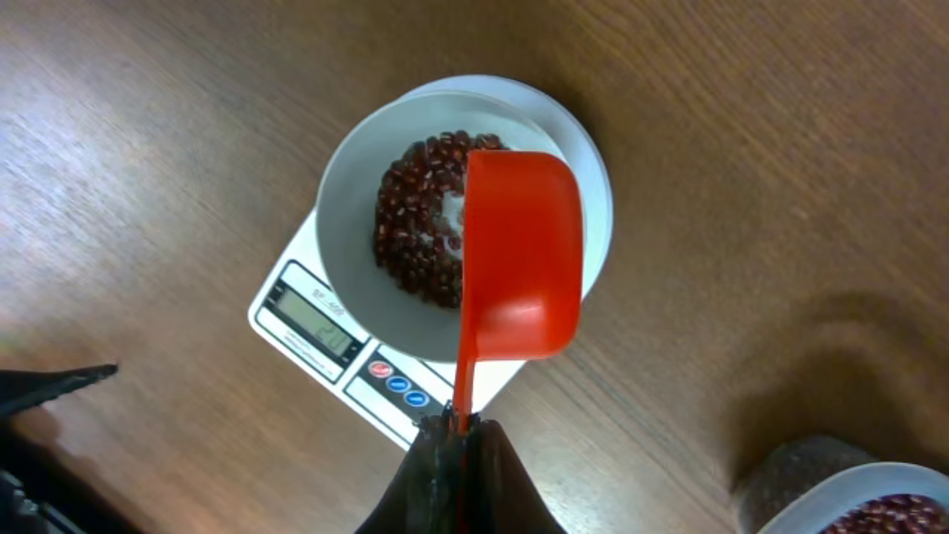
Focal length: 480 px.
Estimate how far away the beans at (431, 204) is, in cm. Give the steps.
Real size ≈ 8.6 cm
Opposite edges: (405, 291), (454, 133)
Apparent size = √((454 − 405)² + (291 − 133)²) = 165 px
Depth = focal length × real size / apparent size = 480 × 8.6 / 165 = 25.0 cm
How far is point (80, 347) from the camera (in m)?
0.349
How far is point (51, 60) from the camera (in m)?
0.309
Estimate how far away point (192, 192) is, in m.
0.314
